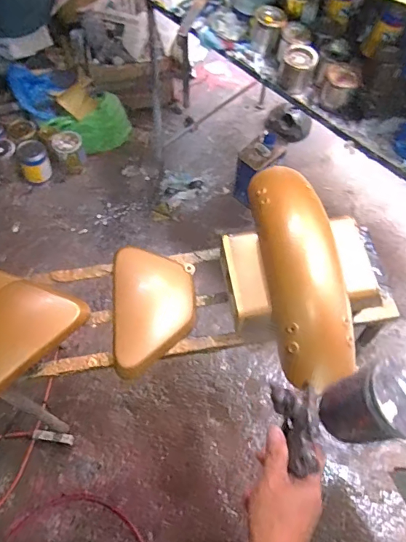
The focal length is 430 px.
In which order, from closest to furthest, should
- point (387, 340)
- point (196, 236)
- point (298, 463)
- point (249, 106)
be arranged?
point (298, 463) → point (387, 340) → point (196, 236) → point (249, 106)

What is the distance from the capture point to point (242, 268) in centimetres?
74.3

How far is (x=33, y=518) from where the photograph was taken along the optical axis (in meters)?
1.148

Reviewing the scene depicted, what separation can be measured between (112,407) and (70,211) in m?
0.716

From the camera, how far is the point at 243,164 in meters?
1.404

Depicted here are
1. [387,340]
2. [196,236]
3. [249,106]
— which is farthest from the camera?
[249,106]

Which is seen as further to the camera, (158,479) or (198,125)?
(198,125)

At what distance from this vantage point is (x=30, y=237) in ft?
5.007

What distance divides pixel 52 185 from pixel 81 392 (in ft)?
2.439

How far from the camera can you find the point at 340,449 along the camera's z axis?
1197mm

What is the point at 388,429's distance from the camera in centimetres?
40.0

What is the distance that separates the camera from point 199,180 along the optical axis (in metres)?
1.575

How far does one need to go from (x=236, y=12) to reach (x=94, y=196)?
0.910m

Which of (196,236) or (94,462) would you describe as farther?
(196,236)

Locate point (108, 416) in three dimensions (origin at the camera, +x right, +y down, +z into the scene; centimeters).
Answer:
(-28.5, 43.9, 129.8)

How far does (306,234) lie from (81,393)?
3.015 feet

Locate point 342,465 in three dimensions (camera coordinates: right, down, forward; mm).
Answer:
(388, 539, 1194)

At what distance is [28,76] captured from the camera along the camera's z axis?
1.556m

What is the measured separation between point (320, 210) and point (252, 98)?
1.151 metres

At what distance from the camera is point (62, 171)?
1565mm

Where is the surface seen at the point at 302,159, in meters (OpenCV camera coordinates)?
(0.381, -0.429, 1.649)

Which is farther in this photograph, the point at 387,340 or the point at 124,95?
the point at 124,95

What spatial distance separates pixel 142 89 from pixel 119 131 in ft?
0.639
